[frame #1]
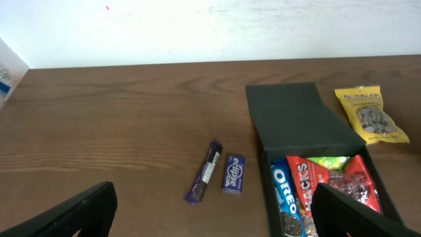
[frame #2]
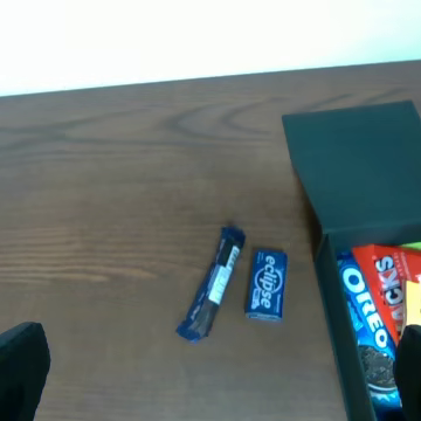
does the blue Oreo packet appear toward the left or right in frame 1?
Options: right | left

right

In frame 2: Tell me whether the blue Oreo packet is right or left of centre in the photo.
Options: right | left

right

